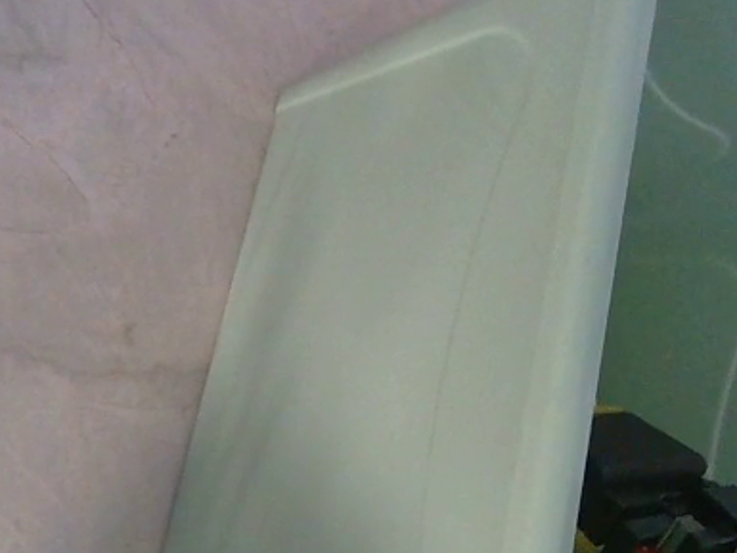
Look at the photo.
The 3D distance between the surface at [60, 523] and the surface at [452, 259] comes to one hundred seventy-nine millimetres.
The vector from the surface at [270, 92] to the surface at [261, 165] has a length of thirty-six millimetres.
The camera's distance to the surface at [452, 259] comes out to two hundred forty millimetres.
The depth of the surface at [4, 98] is two hundred seventy-two millimetres.
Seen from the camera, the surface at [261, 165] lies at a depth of three hundred sixty-one millimetres.
